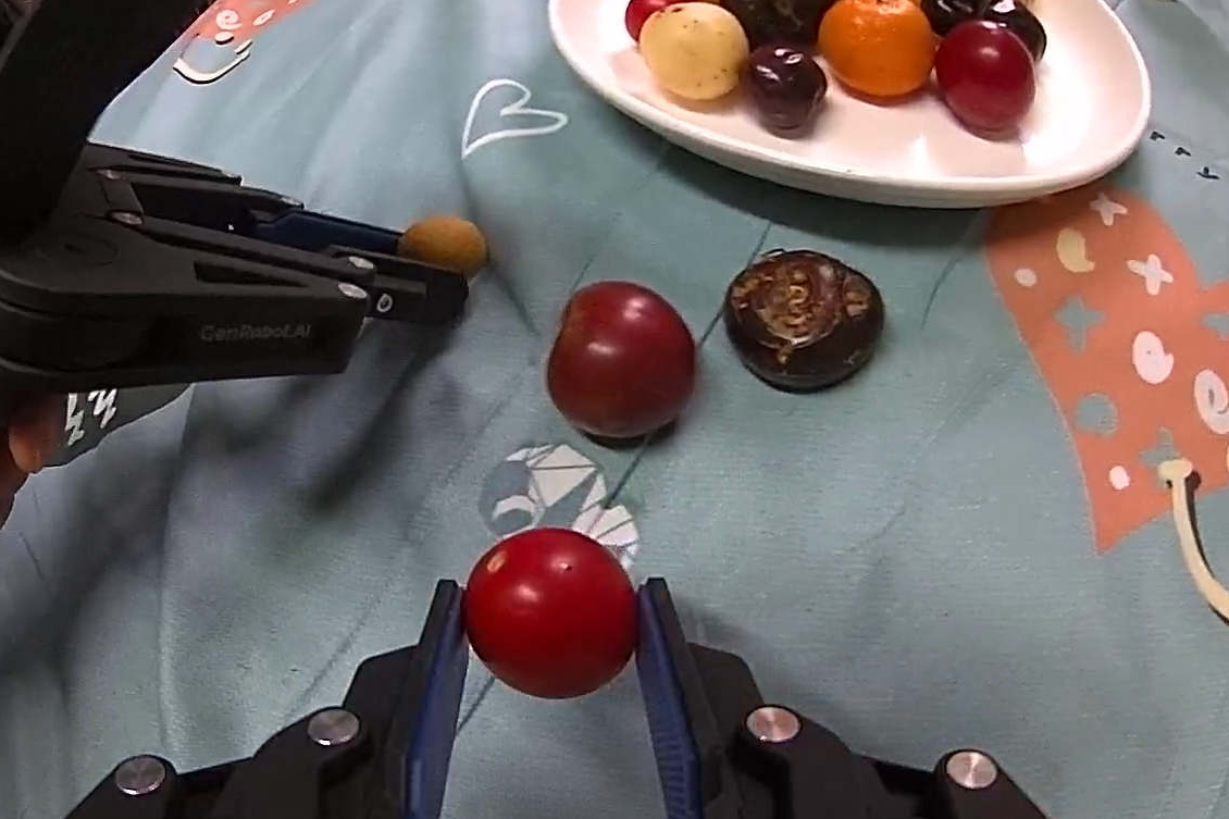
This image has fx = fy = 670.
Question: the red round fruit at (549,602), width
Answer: 3.0 centimeters or so.

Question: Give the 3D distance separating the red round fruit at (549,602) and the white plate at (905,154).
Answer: About 19.2 centimeters, straight-line.

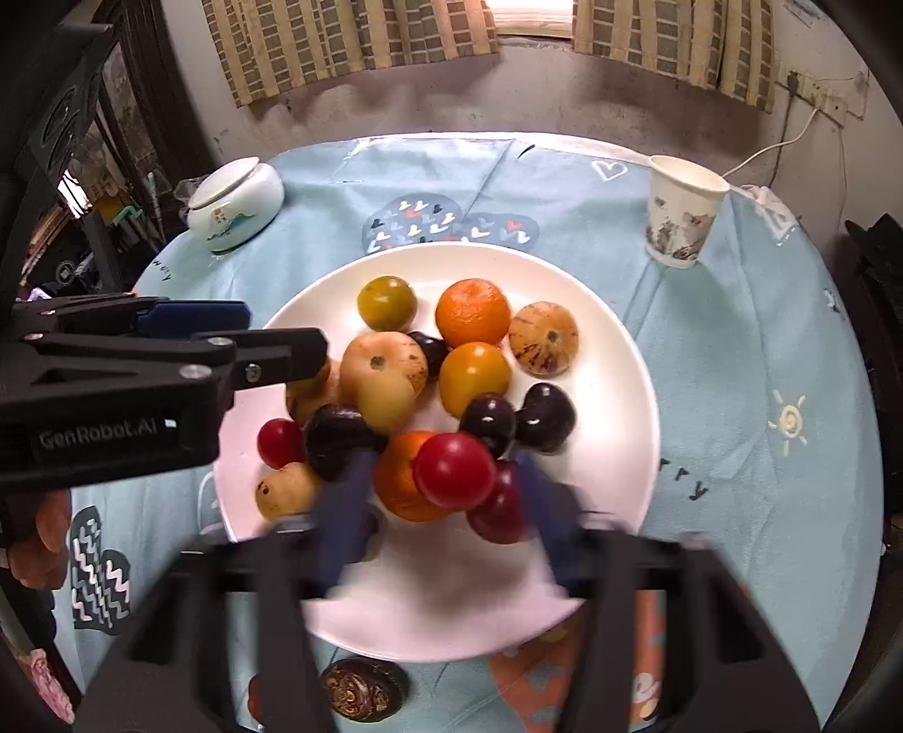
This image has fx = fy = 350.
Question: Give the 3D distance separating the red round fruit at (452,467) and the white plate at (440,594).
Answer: About 8.1 centimeters, straight-line.

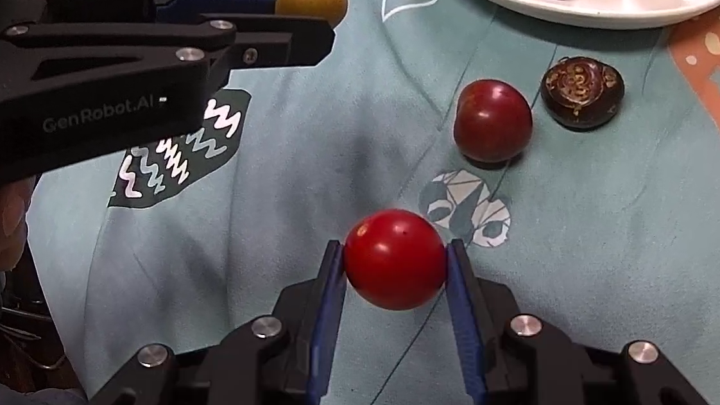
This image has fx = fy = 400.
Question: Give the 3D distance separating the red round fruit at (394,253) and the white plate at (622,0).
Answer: About 21.9 centimeters, straight-line.

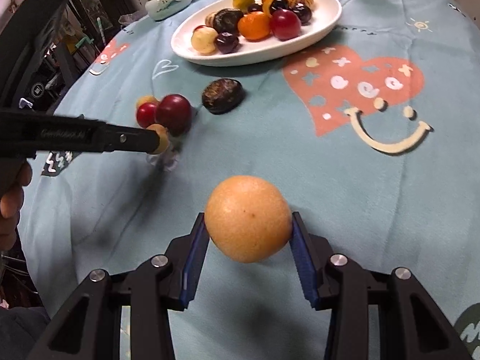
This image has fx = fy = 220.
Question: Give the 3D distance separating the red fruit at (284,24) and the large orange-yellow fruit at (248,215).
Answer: About 23.3 centimeters, straight-line.

